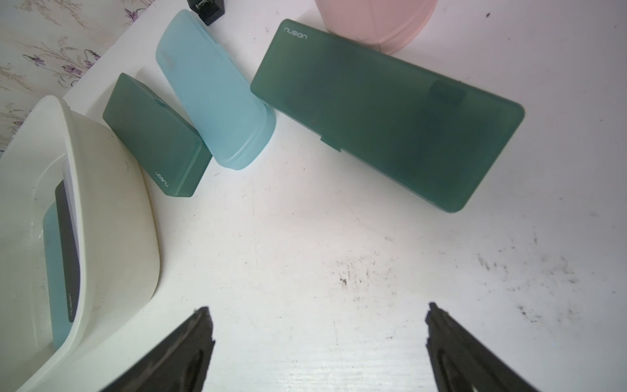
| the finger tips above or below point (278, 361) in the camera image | above |
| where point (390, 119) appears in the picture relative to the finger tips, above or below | above |
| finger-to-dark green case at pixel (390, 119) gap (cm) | 12.5 |
